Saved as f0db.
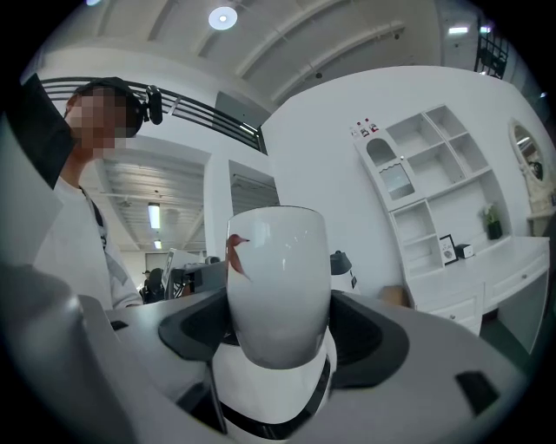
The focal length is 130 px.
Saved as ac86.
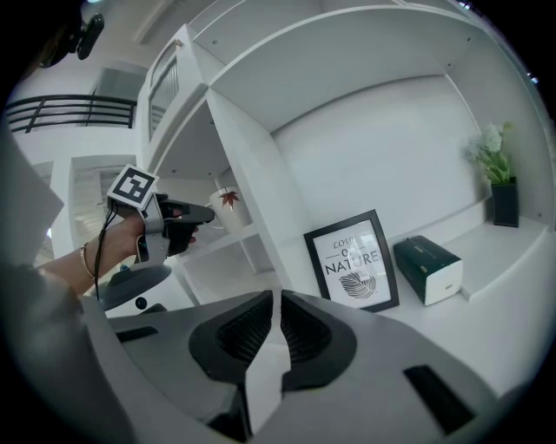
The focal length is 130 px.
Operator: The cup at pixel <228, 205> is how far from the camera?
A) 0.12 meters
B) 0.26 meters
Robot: B
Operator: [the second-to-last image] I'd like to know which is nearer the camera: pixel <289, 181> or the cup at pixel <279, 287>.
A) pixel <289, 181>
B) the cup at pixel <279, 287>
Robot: B
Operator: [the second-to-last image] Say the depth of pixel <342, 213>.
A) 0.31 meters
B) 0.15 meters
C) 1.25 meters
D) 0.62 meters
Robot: C
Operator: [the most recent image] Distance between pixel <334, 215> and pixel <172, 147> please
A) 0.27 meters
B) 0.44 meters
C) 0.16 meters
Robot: B
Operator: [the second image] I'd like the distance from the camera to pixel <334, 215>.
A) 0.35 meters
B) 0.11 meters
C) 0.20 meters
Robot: A
